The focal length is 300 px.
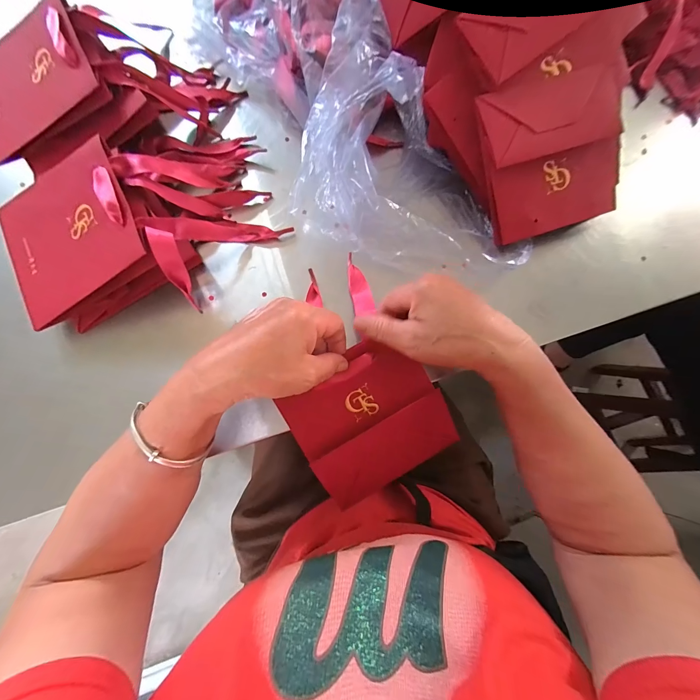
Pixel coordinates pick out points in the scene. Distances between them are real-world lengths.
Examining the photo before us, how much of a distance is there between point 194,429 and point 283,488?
251 millimetres

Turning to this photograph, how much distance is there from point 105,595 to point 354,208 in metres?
0.38

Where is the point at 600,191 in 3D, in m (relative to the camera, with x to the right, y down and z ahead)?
(0.266, -0.168, 0.324)

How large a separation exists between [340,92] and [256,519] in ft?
1.70

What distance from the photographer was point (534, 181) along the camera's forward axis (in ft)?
1.03

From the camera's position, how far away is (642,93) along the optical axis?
1.287 feet

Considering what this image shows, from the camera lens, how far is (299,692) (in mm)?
183

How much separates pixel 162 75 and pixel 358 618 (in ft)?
1.94

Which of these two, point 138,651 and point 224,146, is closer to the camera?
point 138,651

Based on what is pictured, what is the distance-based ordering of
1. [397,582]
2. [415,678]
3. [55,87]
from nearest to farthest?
[415,678], [397,582], [55,87]

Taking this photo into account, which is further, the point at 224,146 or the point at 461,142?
the point at 224,146

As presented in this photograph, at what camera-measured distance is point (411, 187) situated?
0.34m

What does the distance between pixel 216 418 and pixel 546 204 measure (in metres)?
0.38

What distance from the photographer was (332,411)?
288mm

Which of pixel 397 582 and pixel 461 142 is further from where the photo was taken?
pixel 461 142

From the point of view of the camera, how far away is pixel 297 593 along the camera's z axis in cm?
22.4

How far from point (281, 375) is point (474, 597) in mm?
196

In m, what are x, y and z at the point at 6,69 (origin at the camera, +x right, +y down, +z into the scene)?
(-0.365, -0.298, 0.324)

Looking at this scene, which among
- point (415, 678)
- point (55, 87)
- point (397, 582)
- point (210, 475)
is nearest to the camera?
point (415, 678)

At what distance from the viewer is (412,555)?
0.24 meters

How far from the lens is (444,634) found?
188 mm

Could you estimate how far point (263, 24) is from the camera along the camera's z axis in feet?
1.16

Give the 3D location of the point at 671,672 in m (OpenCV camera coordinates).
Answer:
(0.163, 0.164, 0.155)
